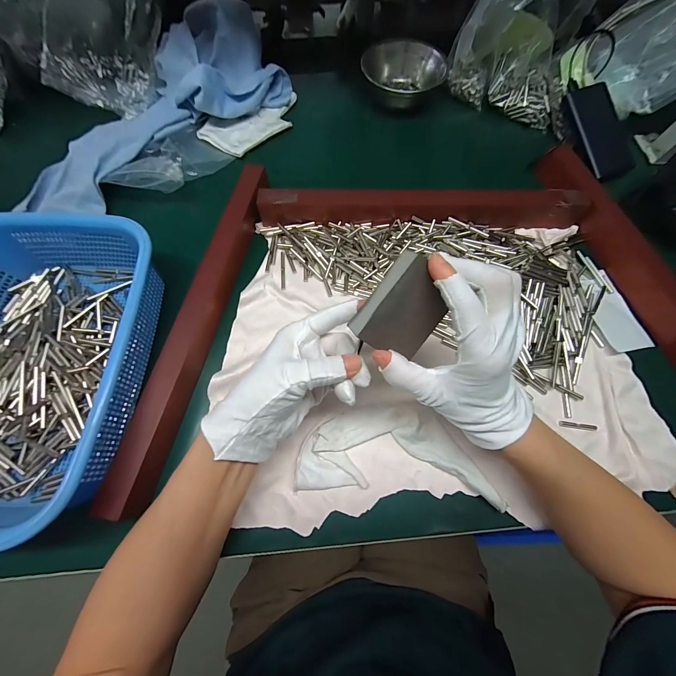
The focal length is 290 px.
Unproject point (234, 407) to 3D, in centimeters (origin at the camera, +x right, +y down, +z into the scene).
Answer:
(-7.3, 4.8, 20.3)

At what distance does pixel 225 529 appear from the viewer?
228 millimetres

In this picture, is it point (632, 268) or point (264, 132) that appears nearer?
point (632, 268)

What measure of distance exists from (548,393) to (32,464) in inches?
19.86

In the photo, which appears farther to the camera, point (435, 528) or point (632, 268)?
point (632, 268)

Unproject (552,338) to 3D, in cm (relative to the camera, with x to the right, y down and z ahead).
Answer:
(23.3, 0.1, 31.5)

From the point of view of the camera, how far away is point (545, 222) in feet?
1.223

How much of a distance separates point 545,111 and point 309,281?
44.6 centimetres

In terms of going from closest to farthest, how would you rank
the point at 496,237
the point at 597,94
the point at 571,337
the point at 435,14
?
the point at 571,337 → the point at 496,237 → the point at 597,94 → the point at 435,14

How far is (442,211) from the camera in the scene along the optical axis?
35.7cm

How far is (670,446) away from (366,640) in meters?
0.335

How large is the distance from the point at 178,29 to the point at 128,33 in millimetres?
103

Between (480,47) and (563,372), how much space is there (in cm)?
46.8

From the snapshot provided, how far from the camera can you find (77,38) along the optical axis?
0.404 meters

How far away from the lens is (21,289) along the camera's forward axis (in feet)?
1.089

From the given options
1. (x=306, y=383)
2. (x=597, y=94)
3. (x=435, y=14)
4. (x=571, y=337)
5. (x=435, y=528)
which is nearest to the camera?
(x=306, y=383)

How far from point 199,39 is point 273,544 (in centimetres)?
64.1

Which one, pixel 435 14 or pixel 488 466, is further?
pixel 435 14

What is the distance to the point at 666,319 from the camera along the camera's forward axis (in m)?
0.316

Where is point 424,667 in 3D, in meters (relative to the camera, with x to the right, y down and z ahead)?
(0.063, 0.239, 0.211)

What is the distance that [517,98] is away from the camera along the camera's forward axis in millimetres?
435

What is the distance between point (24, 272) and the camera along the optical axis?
339mm

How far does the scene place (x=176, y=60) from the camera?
1.315 ft
